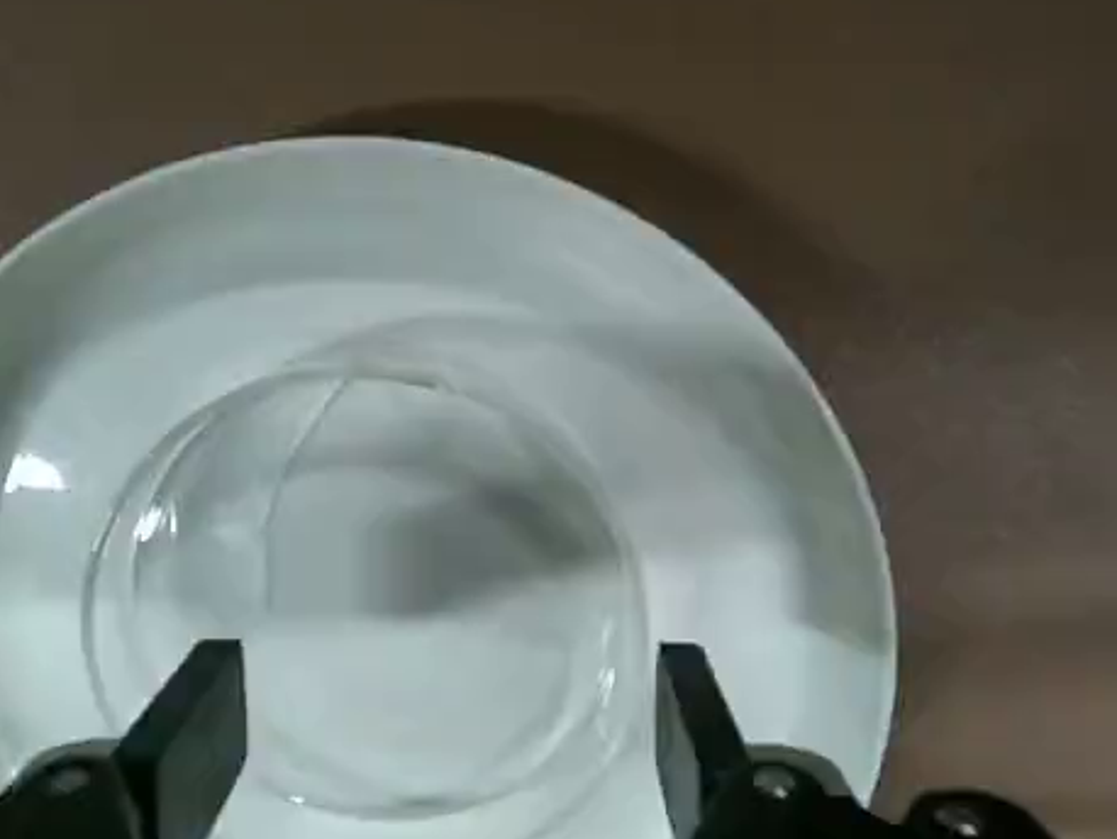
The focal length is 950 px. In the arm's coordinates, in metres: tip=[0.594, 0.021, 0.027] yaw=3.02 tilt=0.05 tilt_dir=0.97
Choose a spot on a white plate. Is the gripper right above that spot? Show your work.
White plate: at (237, 259)
Going straight down, the gripper lands at: (466, 613)
Gap right in the image ≈ -0.039 m
Gap up in the image ≈ 0.067 m
Image right, in the arm's axes = (cos(yaw), sin(yaw)) = (cos(3.02), sin(3.02)) = (-0.993, 0.121)
Image up, in the arm's axes = (-sin(yaw), cos(yaw)) = (-0.121, -0.993)
Move = gap right × image right + gap up × image up = -0.039 × (-0.993, 0.121) + 0.067 × (-0.121, -0.993) = (0.031, -0.071) m
Target = tip + move = (0.594, 0.021) + (0.031, -0.071) = (0.625, -0.050) m
Distance to move = √(0.031² + (-0.071)²) = 0.077 m
Lined up (within 0.02 m)? 0.077 ≥ 0.02, so no
